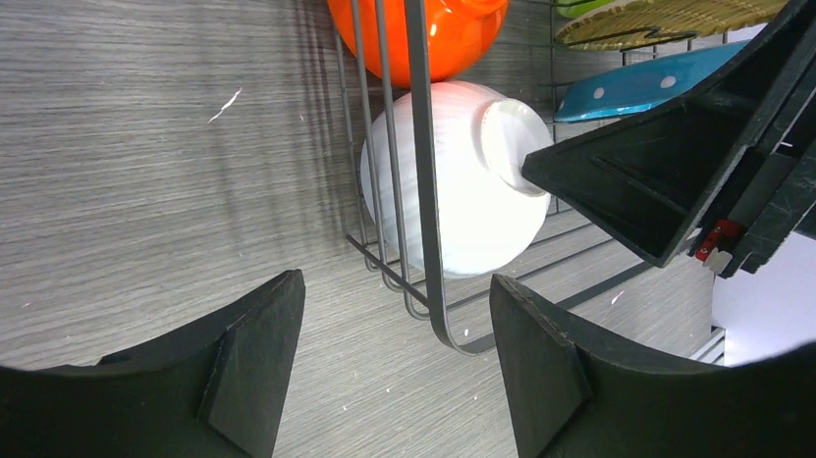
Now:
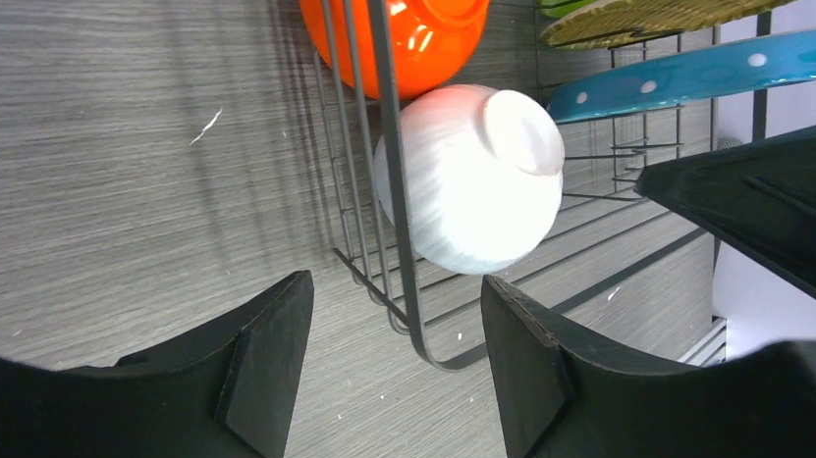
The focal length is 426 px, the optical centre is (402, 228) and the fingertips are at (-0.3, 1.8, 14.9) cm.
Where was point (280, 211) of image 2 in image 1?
[294, 195]
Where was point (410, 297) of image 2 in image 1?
[434, 281]
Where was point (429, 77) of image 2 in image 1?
[452, 62]
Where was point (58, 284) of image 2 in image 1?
[70, 257]
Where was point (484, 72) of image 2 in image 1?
[498, 68]
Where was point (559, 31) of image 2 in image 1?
[575, 30]
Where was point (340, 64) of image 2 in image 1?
[362, 47]
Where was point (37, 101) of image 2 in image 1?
[59, 69]
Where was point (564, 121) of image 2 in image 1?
[576, 119]
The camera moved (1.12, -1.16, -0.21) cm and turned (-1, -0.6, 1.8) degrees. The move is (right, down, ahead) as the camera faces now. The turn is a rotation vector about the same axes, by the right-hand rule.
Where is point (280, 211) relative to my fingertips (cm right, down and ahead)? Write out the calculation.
Match in image 1: (294, 195)
Lens distortion: small
Without the rotation = (294, 195) rotated by (1, 0.6, -1.8) degrees = (297, 191)
Parallax in y = 191 − 211 = -20 px
Pixels from centre = 191 − 228 = -37 px
Depth = (focal length × move down − pixels from centre × move ahead) ÷ parallax = (426 × (-1.16) − (-37) × (-0.21)) ÷ (-20) = (-494.16 − 7.77) ÷ (-20) = -501.93 ÷ (-20) = 25.1 cm
Right of the camera = (x − centre x) × depth ÷ focal length = (280 − 402) × 25.1 ÷ 426 = -7.2 cm
Down from the camera = (y − centre y) × depth ÷ focal length = (211 − 228) × 25.1 ÷ 426 = -1.0 cm
From the fingertips = (right, down, depth) − fingertips = (-7.2, -1.0, 25.1) − (-0.3, 1.8, 14.9) = (-6.9, -2.8, 10.2) cm
Between the fingers? no
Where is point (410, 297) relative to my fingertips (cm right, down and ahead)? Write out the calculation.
Match in image 1: (434, 281)
Lens distortion: small
Without the rotation = (434, 281) rotated by (1, 0.6, -1.8) degrees = (440, 272)
Parallax in x = 440 − 410 = 30 px
Pixels from centre = 440 − 402 = 38 px
Depth = (focal length × move right − pixels from centre × move ahead) ÷ parallax = (426 × 1.12 − 38 × (-0.21)) ÷ 30 = (477.12 − (-7.98)) ÷ 30 = 485.1 ÷ 30 = 16.2 cm
Right of the camera = (x − centre x) × depth ÷ focal length = (410 − 402) × 16.2 ÷ 426 = 0.3 cm
Down from the camera = (y − centre y) × depth ÷ focal length = (297 − 228) × 16.2 ÷ 426 = 2.6 cm
From the fingertips = (right, down, depth) − fingertips = (0.3, 2.6, 16.2) − (-0.3, 1.8, 14.9) = (0.6, 0.8, 1.3) cm
Between the fingers? maybe
